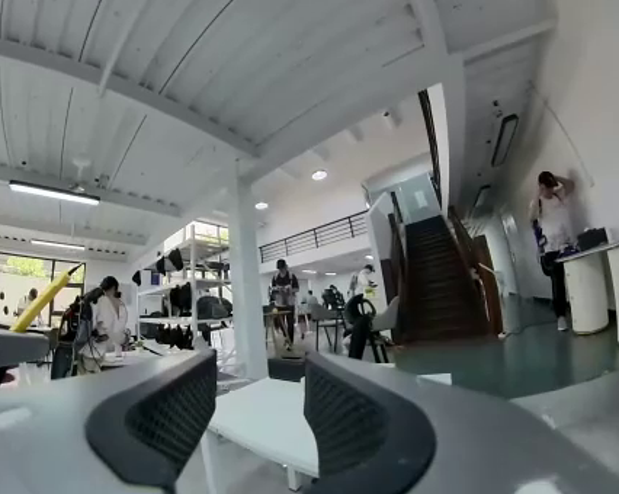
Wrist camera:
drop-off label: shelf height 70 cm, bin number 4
How far off is the spot at <430, 327> from whoever took this picture?
Close to 10.8 ft.
By how much does the camera's distance to the spot at <432, 356> exceed its distance to the spot at <333, 111>?
Roughly 1.8 ft farther from the camera.
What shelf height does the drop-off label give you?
The label gives a shelf height of 70 cm.
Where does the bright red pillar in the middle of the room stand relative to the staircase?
The pillar is white, not red, and it stands to the left of the staircase.
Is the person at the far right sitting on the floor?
No, they're standing.
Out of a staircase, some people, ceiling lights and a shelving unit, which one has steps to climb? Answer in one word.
Staircase
Looking at this photo, what's the depth of the spot at <70, 214>?
The depth is 7.9 ft.
What's farther from the viewpoint: the white table @ <260, 426> or the spot at <454, 173>?
The spot at <454, 173>, I'd say.
